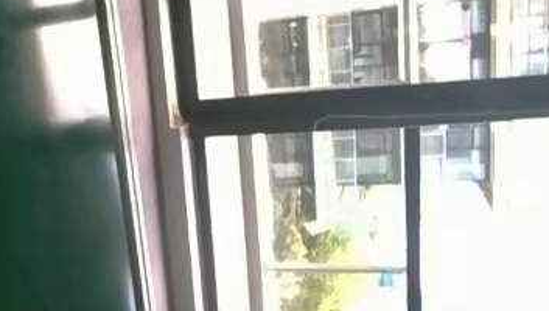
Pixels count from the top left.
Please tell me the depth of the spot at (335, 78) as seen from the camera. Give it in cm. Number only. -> 299.7
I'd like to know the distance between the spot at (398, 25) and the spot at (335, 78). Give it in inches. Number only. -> 12.6
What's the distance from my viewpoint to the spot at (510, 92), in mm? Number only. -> 2773
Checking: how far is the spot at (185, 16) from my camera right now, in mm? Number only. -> 3009
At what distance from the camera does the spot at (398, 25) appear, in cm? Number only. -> 293.5
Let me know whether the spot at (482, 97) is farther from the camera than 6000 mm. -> no
